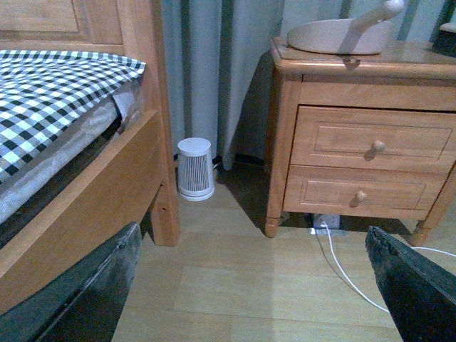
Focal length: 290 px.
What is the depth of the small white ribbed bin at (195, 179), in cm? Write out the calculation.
True size: about 20.9 cm
Edges: (195, 137), (196, 200)
Size in pixels = sqrt((196 - 195)^2 + (200 - 137)^2) = 63 px
Depth = focal length * true size / size in pixels = 290 * 20.9 / 63 = 96.2 cm
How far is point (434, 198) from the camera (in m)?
0.70
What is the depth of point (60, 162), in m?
0.32
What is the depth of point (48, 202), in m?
0.31
